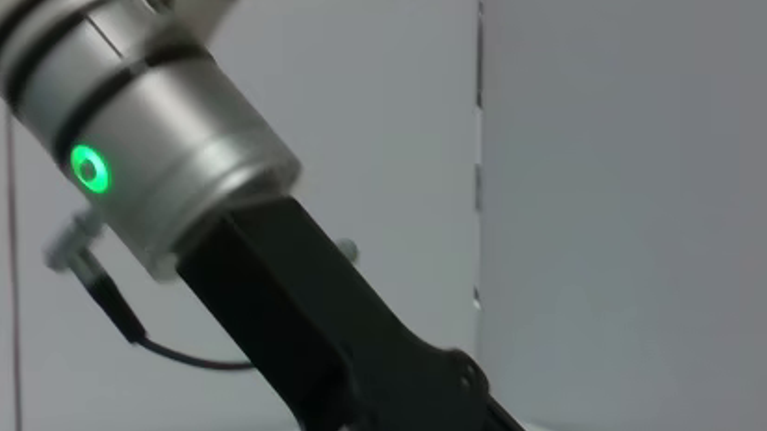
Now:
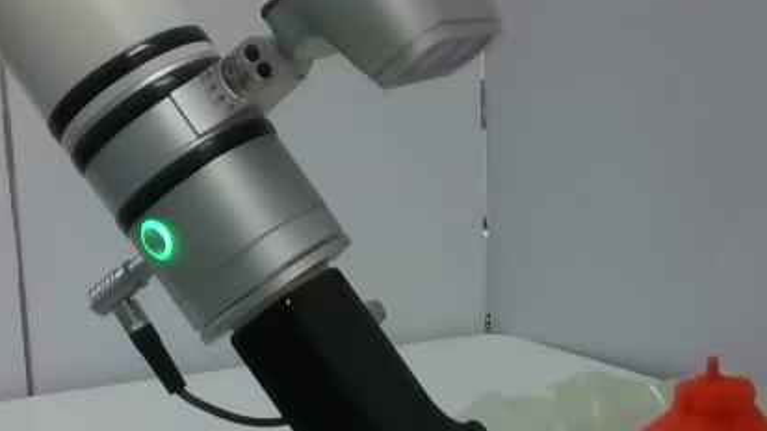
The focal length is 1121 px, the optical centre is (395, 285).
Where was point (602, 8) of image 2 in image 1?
[595, 99]
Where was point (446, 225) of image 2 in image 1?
[438, 302]
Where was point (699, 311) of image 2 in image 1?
[684, 397]
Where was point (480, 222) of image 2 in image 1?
[471, 293]
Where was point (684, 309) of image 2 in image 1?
[670, 394]
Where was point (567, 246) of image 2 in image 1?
[556, 327]
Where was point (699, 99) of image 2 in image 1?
[687, 190]
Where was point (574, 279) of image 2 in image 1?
[563, 360]
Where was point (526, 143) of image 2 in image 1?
[518, 225]
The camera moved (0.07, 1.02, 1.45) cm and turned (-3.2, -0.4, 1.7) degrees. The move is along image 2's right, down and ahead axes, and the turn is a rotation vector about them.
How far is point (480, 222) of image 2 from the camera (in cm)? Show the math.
Match in image 1: (471, 293)
Lens distortion: small
Corrected for the turn = (471, 293) rotated by (3.2, 0.4, -1.7) degrees = (478, 228)
Shift in y = 228 - 222 = 6 px, too small to triangulate
Depth by eye ≈ 102.1 cm
